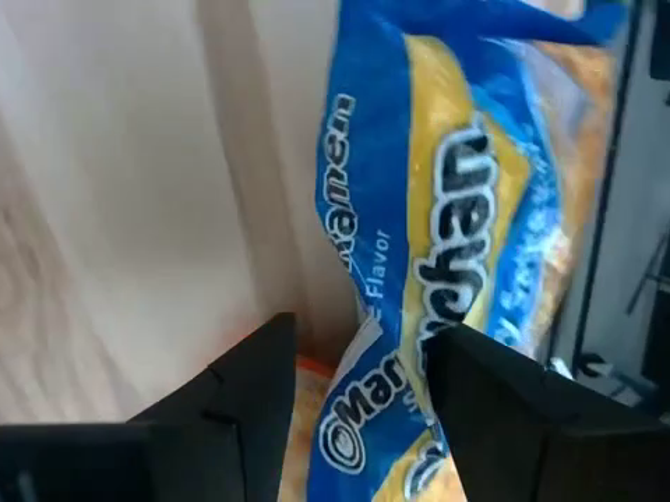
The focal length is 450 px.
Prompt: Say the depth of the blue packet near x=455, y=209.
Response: About 3.5 inches.

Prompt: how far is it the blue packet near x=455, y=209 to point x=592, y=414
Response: About 1.7 inches.

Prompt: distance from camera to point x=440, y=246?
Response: About 3.5 inches.

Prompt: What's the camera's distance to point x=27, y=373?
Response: About 4.2 inches.

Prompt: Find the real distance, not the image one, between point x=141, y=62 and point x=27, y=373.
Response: About 3.1 inches.

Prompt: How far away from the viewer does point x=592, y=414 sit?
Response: About 2.4 inches.

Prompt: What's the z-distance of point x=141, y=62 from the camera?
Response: About 3.8 inches.

